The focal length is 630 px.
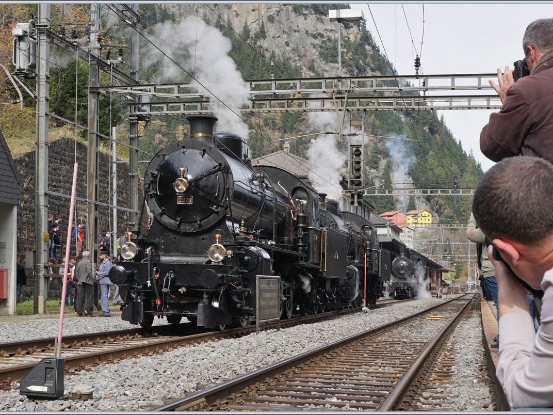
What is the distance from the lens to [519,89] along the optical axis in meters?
3.33

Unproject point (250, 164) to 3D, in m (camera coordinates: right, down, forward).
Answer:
(-0.57, -0.94, 14.03)

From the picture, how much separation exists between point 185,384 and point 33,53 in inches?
566

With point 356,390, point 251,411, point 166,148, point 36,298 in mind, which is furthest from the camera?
point 36,298

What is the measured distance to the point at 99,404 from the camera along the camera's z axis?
5.60 metres

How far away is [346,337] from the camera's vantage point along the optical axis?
11371mm

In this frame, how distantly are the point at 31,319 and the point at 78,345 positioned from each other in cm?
655

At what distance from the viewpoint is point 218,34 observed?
2368 centimetres

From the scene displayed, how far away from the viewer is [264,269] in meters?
12.0

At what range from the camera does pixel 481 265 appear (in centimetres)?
815

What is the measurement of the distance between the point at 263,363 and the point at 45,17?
13665 millimetres

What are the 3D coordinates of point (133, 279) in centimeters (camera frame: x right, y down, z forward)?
(-261, 131, 1160)

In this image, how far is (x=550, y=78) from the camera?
3.29 m

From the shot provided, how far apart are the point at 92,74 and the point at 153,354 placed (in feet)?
45.8

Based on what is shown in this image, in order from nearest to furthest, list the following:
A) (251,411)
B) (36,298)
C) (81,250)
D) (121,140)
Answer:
1. (251,411)
2. (36,298)
3. (81,250)
4. (121,140)

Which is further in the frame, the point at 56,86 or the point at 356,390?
the point at 56,86

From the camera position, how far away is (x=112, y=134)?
33.3 metres

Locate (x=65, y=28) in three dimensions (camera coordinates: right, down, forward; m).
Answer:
(-7.03, -5.98, 21.21)

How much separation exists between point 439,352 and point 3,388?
6.90 meters

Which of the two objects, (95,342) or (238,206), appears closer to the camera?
(95,342)

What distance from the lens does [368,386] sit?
689cm

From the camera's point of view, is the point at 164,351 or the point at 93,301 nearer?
the point at 164,351

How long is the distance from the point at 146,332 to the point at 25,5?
113 ft
